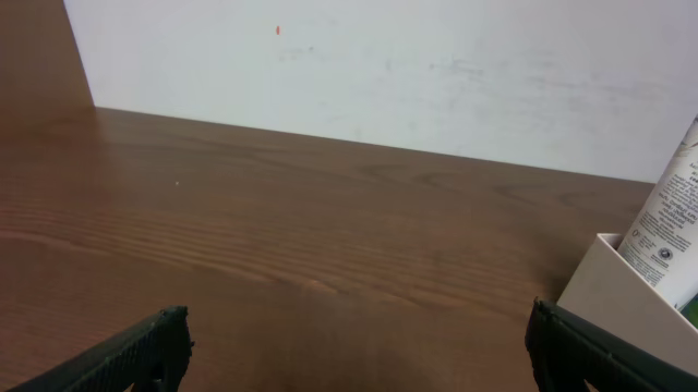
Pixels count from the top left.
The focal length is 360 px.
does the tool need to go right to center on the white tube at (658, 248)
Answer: Yes
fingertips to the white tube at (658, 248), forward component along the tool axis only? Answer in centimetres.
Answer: 12.7
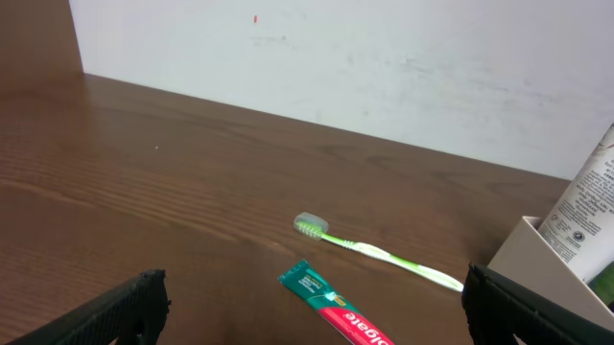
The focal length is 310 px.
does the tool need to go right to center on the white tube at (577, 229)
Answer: Yes
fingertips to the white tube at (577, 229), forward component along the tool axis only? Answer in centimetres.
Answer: 12.9
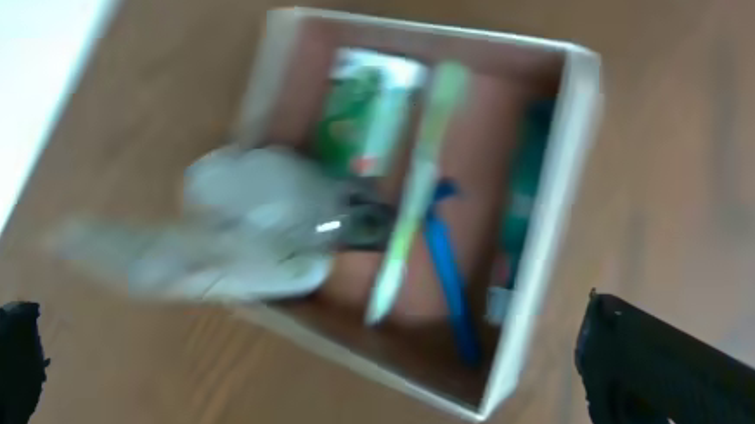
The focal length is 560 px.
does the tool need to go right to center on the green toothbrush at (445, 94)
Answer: Yes
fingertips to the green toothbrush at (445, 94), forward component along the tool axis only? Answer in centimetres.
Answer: 29.8
